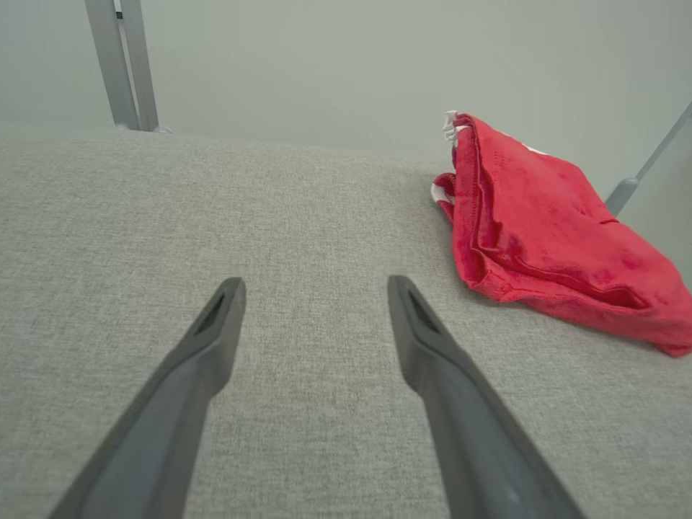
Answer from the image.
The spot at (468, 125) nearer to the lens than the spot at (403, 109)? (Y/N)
Y
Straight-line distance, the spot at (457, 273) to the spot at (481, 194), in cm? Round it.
5 centimetres
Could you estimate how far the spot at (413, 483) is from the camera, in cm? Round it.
14 centimetres
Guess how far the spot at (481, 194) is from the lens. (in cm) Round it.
24 centimetres
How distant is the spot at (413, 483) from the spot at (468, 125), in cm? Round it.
23 centimetres
